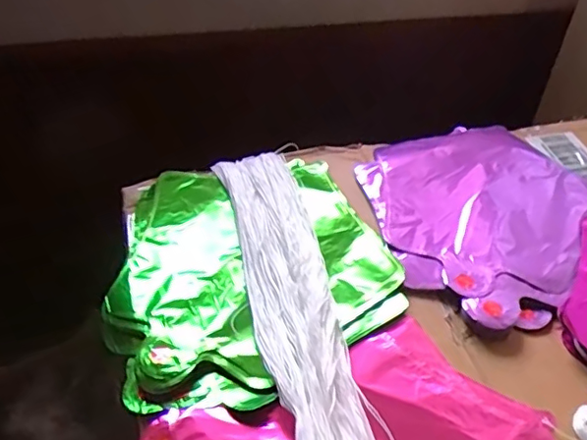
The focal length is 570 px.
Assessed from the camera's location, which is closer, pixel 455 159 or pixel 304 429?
pixel 304 429

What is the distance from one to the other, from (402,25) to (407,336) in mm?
728

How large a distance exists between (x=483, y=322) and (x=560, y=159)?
28.1cm

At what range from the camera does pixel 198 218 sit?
21.58 inches

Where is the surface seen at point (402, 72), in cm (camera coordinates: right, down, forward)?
(21.6, -29.2, 112.3)

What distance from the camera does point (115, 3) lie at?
791mm

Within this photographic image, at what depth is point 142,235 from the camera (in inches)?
21.35

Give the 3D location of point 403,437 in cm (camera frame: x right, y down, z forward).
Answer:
(7.5, 14.9, 38.9)

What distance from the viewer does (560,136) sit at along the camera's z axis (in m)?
0.675

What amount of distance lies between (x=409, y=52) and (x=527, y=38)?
27.0 centimetres

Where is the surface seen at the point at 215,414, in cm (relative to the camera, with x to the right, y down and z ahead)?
(-5.4, 13.7, 40.2)

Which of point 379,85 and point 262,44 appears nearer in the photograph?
point 262,44

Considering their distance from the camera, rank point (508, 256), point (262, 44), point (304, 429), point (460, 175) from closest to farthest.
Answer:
point (304, 429) < point (508, 256) < point (460, 175) < point (262, 44)

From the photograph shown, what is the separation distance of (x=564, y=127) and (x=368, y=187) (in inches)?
11.21

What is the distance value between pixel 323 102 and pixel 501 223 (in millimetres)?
622

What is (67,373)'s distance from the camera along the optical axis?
3.238 ft

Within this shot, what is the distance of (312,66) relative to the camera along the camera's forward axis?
100.5cm

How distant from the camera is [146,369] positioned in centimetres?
42.2

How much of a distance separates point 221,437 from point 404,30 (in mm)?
846

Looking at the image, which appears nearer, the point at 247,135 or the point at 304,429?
the point at 304,429

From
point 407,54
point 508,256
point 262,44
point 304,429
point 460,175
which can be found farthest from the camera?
point 407,54

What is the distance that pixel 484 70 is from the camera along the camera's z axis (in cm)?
120.0

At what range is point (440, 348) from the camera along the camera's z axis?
0.448m
